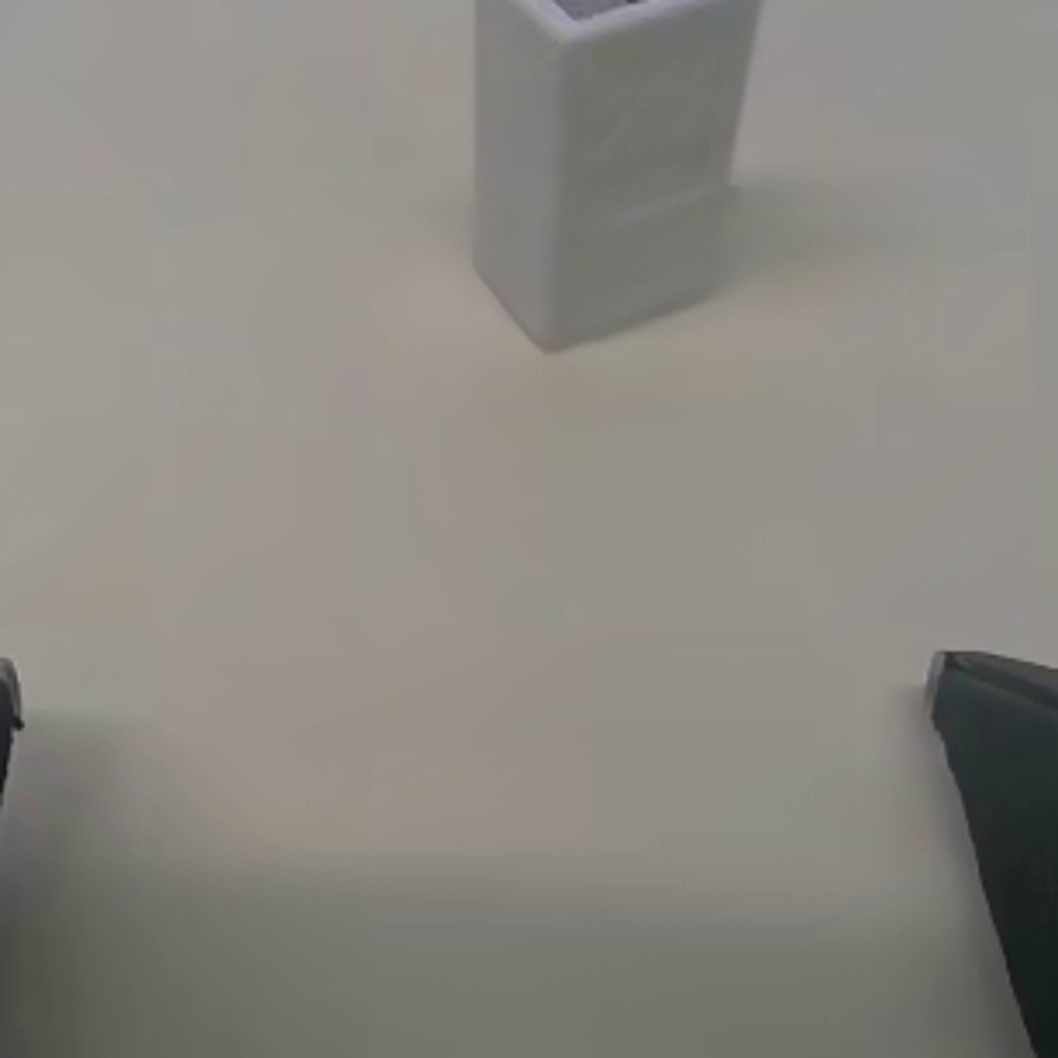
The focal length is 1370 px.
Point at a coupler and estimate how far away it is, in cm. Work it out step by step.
Position in the image: (615, 129)
Opposite edges: (477, 123), (735, 128)
Span in the image = √((735 - 477)² + (128 - 123)²) = 258 px
True span ≈ 2.3 cm
Distance = focal length · true span / span in the image = 1370 · 2.3 / 258 = 12.2 cm
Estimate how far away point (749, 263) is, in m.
0.140
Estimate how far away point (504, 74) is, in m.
0.116
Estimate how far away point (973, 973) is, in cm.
9.5
